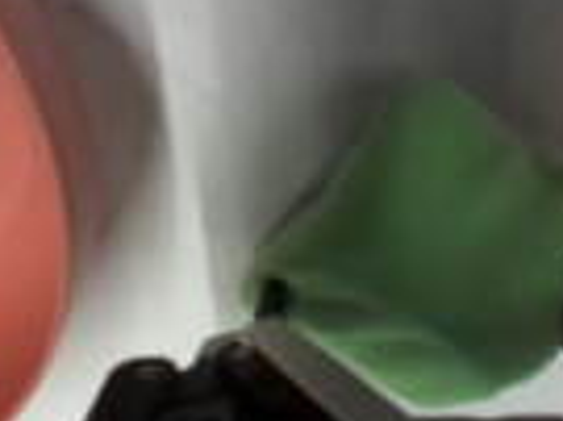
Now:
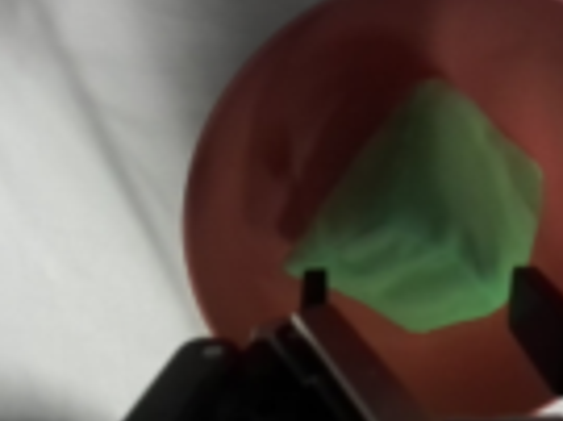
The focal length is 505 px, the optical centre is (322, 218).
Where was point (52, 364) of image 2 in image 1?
out of view
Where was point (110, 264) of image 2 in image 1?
out of view
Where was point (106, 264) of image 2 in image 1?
out of view
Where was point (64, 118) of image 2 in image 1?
out of view
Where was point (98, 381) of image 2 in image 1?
out of view
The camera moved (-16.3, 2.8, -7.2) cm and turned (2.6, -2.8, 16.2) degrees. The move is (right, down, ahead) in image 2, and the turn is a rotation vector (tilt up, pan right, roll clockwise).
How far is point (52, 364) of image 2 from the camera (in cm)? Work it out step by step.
In image 1: out of view, so can't triangulate
Depth ≈ 25.1 cm
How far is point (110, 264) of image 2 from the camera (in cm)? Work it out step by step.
In image 1: out of view, so can't triangulate
Depth ≈ 23.6 cm
